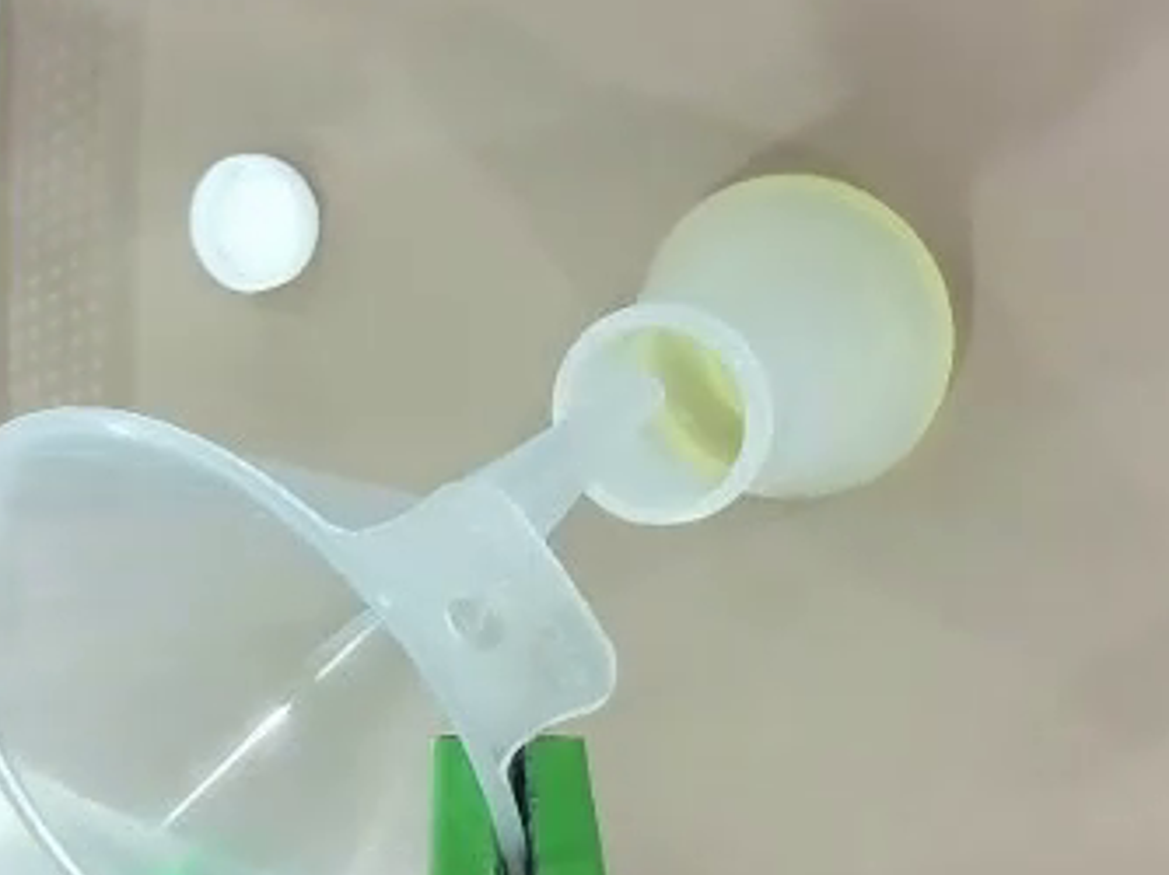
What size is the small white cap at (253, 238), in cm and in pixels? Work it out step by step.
Physical size: about 5.4 cm
Edge pixels: (253, 155), (253, 292)
Size in the image = 292 - 155 = 137 px
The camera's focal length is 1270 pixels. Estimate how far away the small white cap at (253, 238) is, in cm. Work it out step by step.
Depth = focal length * physical size / size in the image = 1270 * 5.4 / 137 = 50.1 cm
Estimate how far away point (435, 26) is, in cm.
44.3
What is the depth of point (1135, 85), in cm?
34.8
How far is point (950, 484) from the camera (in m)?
0.402
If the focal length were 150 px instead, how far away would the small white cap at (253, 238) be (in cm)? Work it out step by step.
Depth = focal length * physical size / size in the image = 150 * 5.4 / 137 = 5.9 cm
